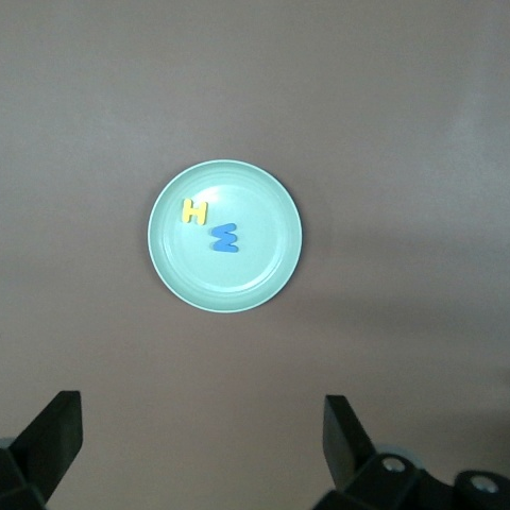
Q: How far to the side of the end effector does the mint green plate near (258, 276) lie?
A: I need to move sideways to line up with the mint green plate near (258, 276), and the move is 4.9cm right.
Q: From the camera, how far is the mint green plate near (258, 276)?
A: The mint green plate near (258, 276) appears at a camera distance of 55.8cm.
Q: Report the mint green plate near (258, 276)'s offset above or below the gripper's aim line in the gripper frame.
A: In the end effector frame, the vertical misalignment between the approach axis and the mint green plate near (258, 276) is 0.4cm up.
